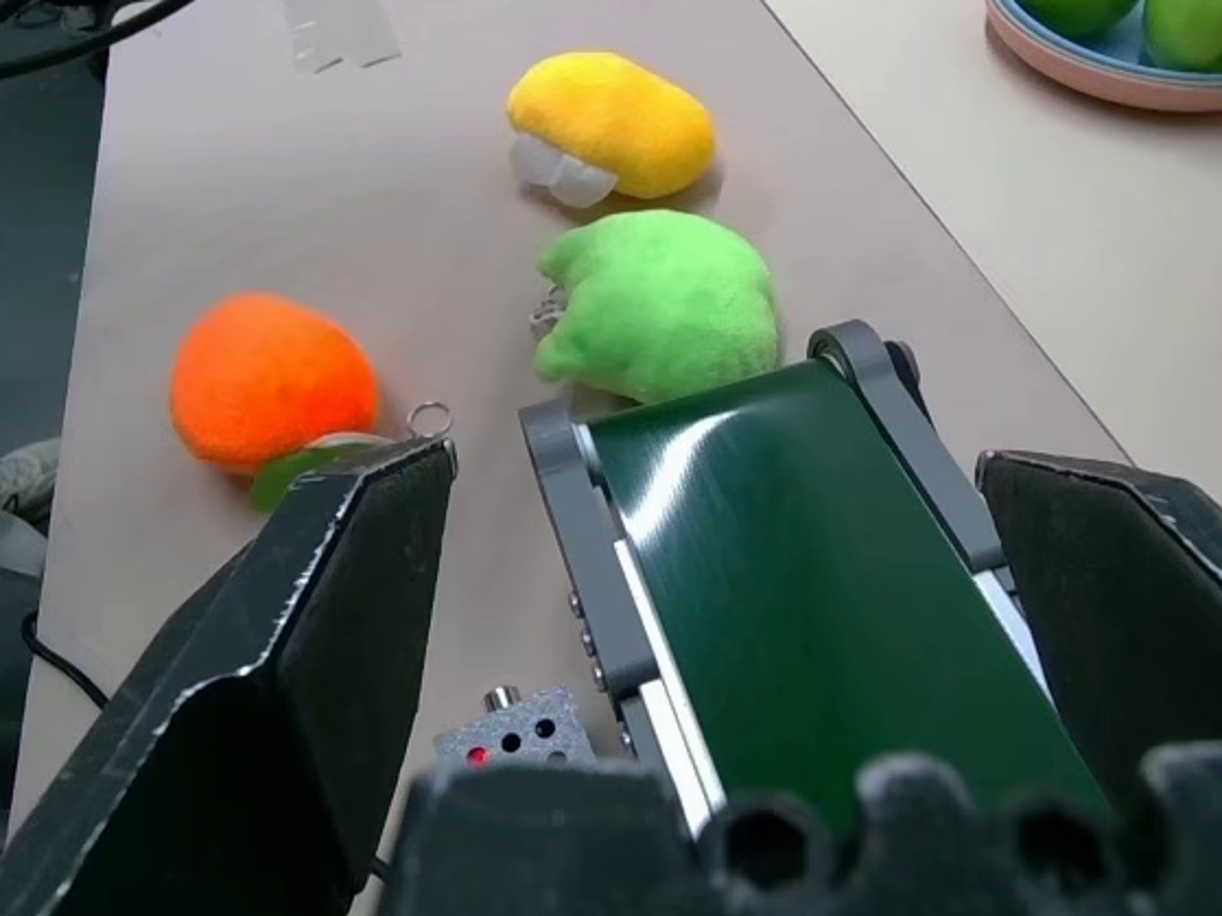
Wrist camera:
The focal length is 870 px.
Operator: How wide should I open the fingers to get around the yellow toy (inches)? Use a full sentence.
Robot: The physical width of the yellow toy comes out to 2.4 in.
Operator: Length of the yellow toy (longest side) (inches)? Use a full sentence.
Robot: The true length of the yellow toy, not its pixel size, is 3.5 in.
